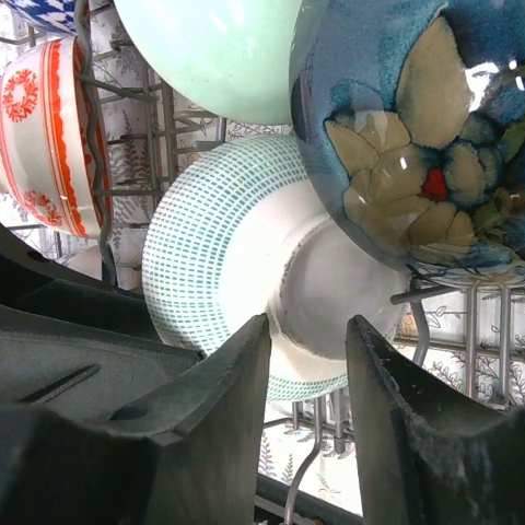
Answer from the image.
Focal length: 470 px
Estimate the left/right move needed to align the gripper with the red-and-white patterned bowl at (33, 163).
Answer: Left 13.3 centimetres
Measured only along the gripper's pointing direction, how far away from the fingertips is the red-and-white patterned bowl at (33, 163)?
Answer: 10.2 centimetres
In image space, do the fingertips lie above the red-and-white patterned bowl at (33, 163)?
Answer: No
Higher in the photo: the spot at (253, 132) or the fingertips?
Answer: The spot at (253, 132)
